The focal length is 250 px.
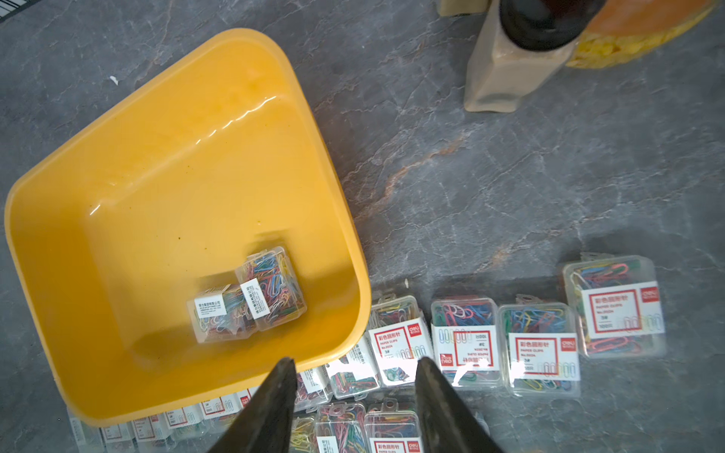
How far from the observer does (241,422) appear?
0.213 feet

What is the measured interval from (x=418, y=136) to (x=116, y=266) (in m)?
0.393

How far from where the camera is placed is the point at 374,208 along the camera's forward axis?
24.7 centimetres

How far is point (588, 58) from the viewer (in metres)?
0.179

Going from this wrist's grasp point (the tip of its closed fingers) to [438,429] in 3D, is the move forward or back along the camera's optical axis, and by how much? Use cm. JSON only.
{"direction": "back", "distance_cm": 2.4}

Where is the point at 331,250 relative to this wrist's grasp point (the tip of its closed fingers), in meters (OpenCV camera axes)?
(-0.025, -0.028, 0.160)

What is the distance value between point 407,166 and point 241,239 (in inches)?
7.48

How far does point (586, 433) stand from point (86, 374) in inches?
19.59

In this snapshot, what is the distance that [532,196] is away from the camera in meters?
0.215

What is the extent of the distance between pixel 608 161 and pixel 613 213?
1.55 inches

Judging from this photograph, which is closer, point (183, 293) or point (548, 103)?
point (548, 103)

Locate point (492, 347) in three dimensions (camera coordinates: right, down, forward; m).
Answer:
(0.112, 0.092, 0.206)

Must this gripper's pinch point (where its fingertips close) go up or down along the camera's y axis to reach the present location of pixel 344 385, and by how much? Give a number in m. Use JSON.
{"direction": "down", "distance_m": 0.093}

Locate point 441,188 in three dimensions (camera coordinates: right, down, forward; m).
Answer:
(0.079, -0.031, 0.231)

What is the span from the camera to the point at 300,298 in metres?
0.258

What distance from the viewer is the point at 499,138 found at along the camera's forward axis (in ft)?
0.714

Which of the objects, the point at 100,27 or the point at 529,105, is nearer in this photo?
the point at 529,105

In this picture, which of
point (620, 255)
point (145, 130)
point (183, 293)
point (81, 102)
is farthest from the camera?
point (81, 102)

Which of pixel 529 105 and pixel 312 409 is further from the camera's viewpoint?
pixel 312 409

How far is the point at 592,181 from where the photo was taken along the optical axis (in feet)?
0.670

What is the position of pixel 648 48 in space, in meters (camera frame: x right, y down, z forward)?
(0.197, -0.111, 0.170)

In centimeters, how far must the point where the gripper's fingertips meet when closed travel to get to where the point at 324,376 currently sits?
17.9

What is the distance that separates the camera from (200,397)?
0.221 metres

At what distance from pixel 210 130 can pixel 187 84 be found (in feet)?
0.191

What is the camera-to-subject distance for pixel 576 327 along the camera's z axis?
19.6 centimetres

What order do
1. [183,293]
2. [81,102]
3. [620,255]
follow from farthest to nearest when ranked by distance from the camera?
[81,102], [183,293], [620,255]

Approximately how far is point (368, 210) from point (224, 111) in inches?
6.81
